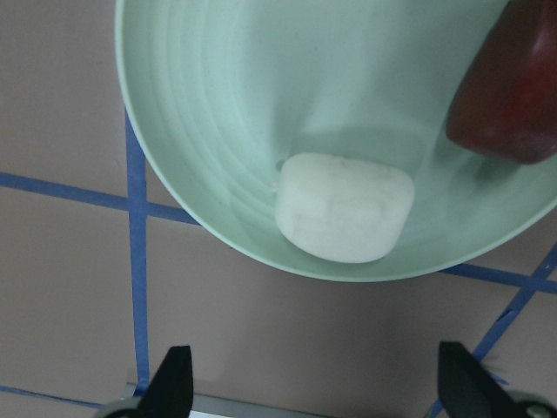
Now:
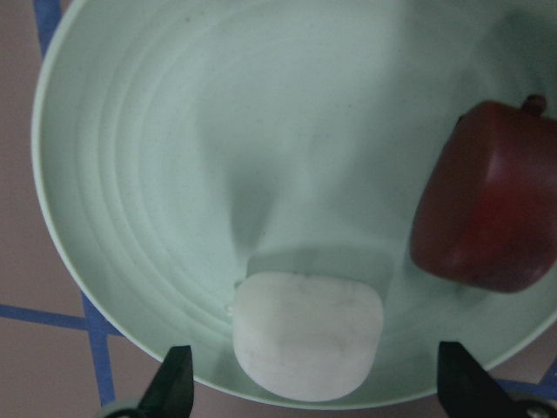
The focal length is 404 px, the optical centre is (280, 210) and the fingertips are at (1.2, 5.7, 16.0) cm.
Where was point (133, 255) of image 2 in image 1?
[188, 129]
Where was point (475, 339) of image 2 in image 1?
[487, 220]
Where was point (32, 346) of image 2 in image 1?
[73, 226]
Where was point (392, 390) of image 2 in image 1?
[410, 265]
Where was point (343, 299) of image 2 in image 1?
[381, 174]
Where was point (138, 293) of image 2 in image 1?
[190, 165]
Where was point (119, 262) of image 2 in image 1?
[176, 133]
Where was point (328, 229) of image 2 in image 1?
[371, 112]
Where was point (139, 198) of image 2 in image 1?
[199, 71]
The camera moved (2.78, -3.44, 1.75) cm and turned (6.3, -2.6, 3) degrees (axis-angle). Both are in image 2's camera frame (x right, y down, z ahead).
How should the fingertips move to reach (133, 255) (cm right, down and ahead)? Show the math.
In image 1: (188, 129)
Lens distortion: small
Without the rotation = (188, 129) rotated by (-6.3, 2.6, -3) degrees = (205, 179)
Parallax in y = 179 − 255 = -76 px
Pixels from centre = 179 − 210 = -31 px
Depth = (focal length × move down − pixels from centre × move ahead) / parallax = (404 × (-3.44) − (-31) × 1.75) / (-76) = (-1389.76 − (-54.25)) / (-76) = -1335.51 / (-76) = 17.6 cm
Right of the camera = (x − centre x) × depth / focal length = (133 − 280) × 17.6 / 404 = -6.4 cm
Down from the camera = (y − centre y) × depth / focal length = (255 − 210) × 17.6 / 404 = 2.0 cm
Offset = (right, down, depth) − fingertips = (-6.4, 2.0, 17.6) − (1.2, 5.7, 16.0) = (-7.6, -3.7, 1.6) cm
Between the fingers? no
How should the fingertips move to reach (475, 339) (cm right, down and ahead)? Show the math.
In image 1: (487, 220)
Lens distortion: small
Without the rotation = (487, 220) rotated by (-6.3, 2.6, -3) degrees = (514, 254)
Parallax in y = 254 − 339 = -85 px
Pixels from centre = 254 − 210 = 44 px
Depth = (focal length × move down − pixels from centre × move ahead) / parallax = (404 × (-3.44) − 44 × 1.75) / (-85) = (-1389.76 − 77) / (-85) = -1466.76 / (-85) = 17.3 cm
Right of the camera = (x − centre x) × depth / focal length = (475 − 280) × 17.3 / 404 = 8.4 cm
Down from the camera = (y − centre y) × depth / focal length = (339 − 210) × 17.3 / 404 = 5.5 cm
Offset = (right, down, depth) − fingertips = (8.4, 5.5, 17.3) − (1.2, 5.7, 16.0) = (7.2, -0.2, 1.3) cm
Between the fingers? no
